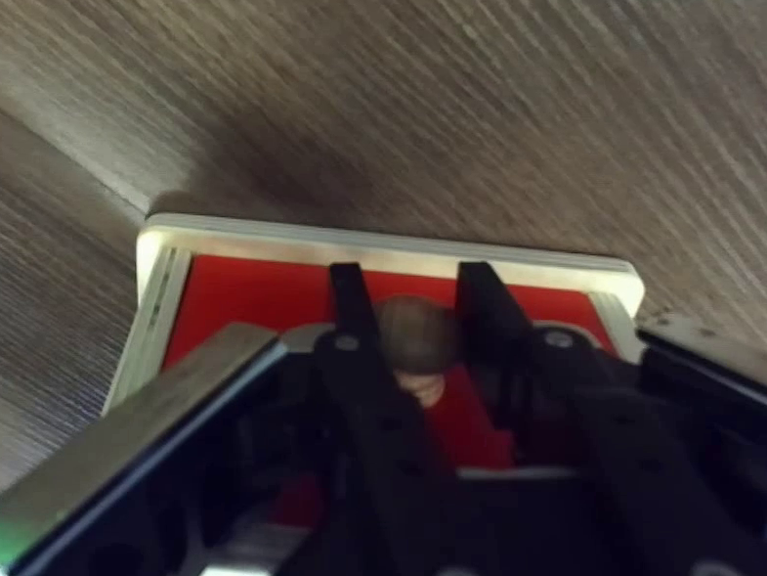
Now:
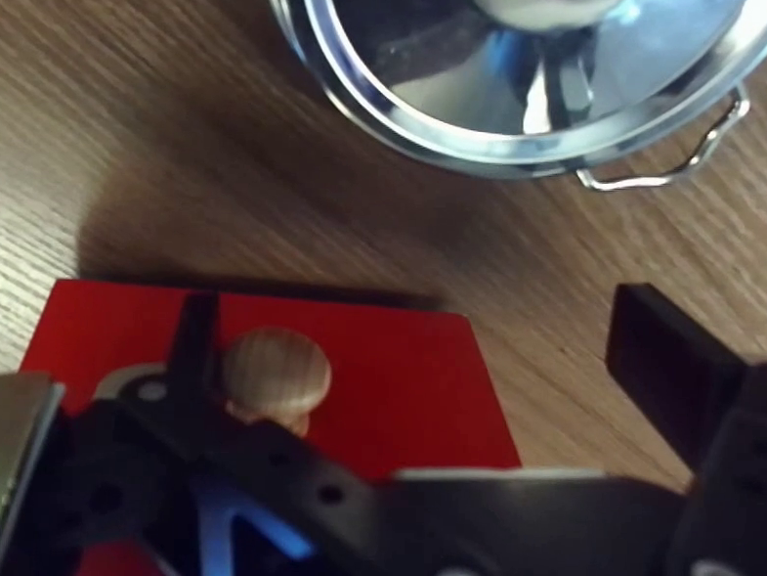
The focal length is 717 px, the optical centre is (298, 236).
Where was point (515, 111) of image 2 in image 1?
out of view
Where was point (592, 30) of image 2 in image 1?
out of view
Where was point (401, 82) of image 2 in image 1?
out of view
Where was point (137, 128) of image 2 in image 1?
out of view
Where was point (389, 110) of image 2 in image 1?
out of view
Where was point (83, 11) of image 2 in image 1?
out of view
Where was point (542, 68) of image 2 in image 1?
out of view
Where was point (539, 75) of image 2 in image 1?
out of view
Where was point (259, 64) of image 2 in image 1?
out of view
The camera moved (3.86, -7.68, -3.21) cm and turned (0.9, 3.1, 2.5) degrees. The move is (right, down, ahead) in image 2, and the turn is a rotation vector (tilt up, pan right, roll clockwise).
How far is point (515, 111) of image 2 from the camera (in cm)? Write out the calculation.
In image 1: out of view, so can't triangulate
Depth: about 14.1 cm
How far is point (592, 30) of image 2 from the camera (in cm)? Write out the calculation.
In image 1: out of view, so can't triangulate
Depth: about 13.1 cm
